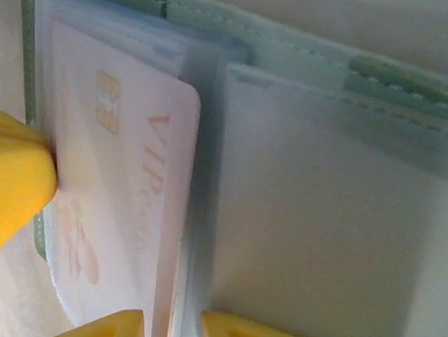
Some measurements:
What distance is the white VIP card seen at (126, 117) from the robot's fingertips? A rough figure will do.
Estimated at 4 cm.
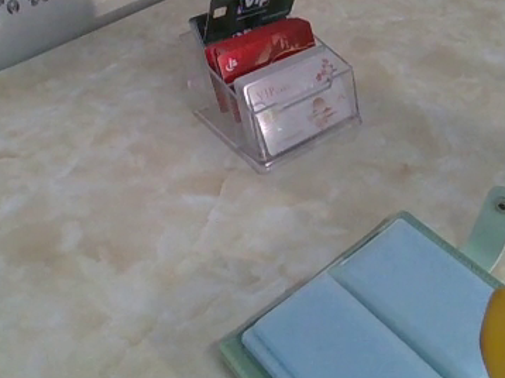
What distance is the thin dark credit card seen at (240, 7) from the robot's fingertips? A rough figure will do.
Estimated at 36 cm.
